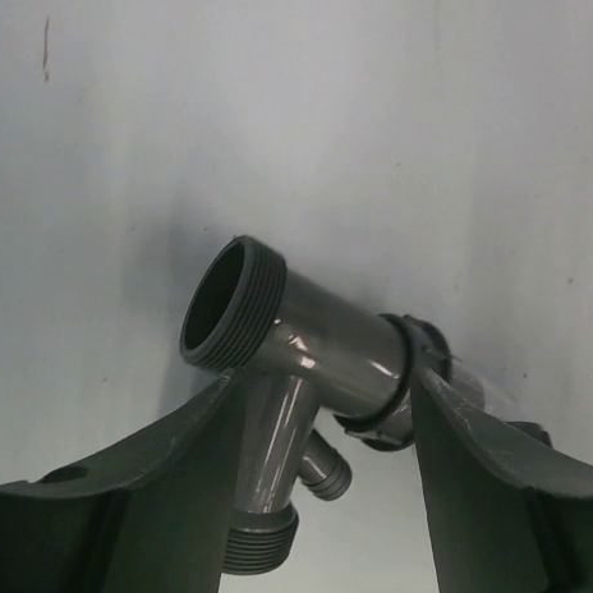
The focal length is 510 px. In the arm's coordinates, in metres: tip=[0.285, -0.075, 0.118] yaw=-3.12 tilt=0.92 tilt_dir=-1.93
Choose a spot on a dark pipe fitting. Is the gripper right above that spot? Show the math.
Dark pipe fitting: at (325, 472)
Going straight down, the gripper lands at: (278, 354)
Error right in the picture: about 0.029 m
Error up in the picture: about -0.057 m
Picture right, in the arm's axes = (cos(yaw), sin(yaw)) = (cos(-3.12), sin(-3.12)) = (-1.000, -0.022)
Picture up, in the arm's axes = (-sin(yaw), cos(yaw)) = (0.022, -1.000)
Move = error right * picture right + error up * picture up = 0.029 * (-1.000, -0.022) + (-0.057) * (0.022, -1.000) = (-0.030, 0.056) m
New position = tip + move = (0.285, -0.075) + (-0.030, 0.056) = (0.255, -0.019) m
Distance to move = sqrt((-0.030)^2 + 0.056^2) = 0.064 m
Lined up (within 0.02 m)? 0.064 >= 0.02, so no
